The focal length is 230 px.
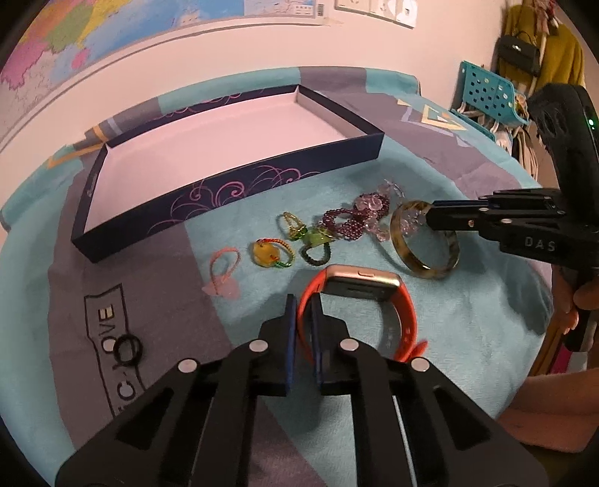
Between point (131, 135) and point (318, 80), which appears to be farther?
point (318, 80)

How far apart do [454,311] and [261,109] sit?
332mm

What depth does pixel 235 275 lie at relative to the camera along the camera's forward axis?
0.14m

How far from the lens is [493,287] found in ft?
0.43

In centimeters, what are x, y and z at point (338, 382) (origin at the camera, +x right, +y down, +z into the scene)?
(1.2, 4.6, 6.5)

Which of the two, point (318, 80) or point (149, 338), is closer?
point (149, 338)

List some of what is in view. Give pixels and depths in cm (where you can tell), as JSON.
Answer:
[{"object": "pink charm", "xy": [223, 274], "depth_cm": 14.0}, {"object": "dark blue box", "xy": [232, 176], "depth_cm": 15.7}, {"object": "smartwatch", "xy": [359, 285], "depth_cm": 12.0}, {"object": "amber pendant", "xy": [268, 255], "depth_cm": 14.1}, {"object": "black ring", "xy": [127, 348]}, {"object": "mottled bangle", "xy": [423, 244]}]

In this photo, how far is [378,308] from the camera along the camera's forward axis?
129 mm

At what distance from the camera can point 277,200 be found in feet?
0.59

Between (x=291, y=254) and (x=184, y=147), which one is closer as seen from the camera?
(x=291, y=254)

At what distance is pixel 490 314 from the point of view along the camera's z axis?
119 millimetres

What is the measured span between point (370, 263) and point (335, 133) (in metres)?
0.18

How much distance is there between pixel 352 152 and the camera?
0.655 feet

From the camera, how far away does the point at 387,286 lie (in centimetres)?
11.7

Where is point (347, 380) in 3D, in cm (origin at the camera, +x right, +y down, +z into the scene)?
(1.5, 4.5, 6.5)

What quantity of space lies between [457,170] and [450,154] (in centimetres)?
4.1

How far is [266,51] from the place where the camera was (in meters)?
0.30

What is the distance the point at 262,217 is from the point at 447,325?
15.1 centimetres
